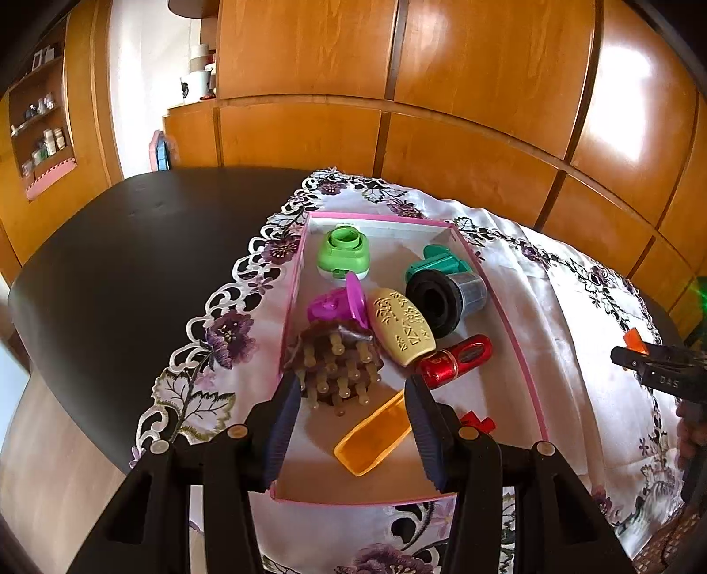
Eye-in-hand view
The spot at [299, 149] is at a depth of 49.8 centimetres.
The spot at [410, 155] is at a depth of 46.4 centimetres.
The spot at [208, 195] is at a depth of 41.2 centimetres.
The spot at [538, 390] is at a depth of 20.4 centimetres.
